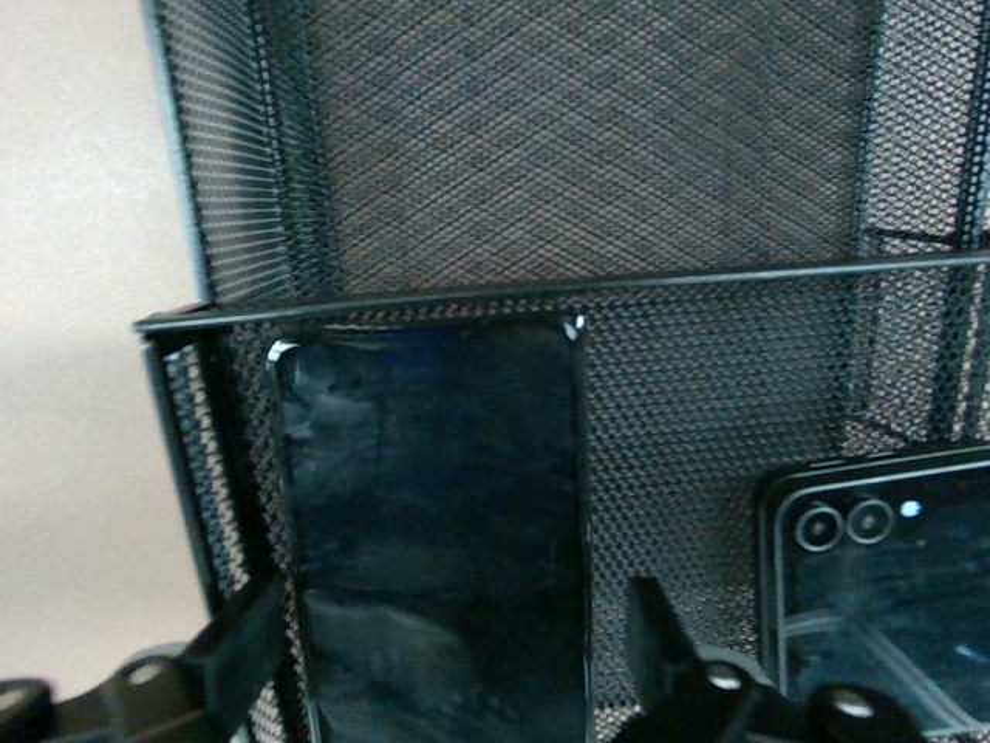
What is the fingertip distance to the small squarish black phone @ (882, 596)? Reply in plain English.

Distance from the fingertips to the small squarish black phone @ (882, 596): 123mm.

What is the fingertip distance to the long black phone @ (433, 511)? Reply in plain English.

Distance from the fingertips to the long black phone @ (433, 511): 44mm.

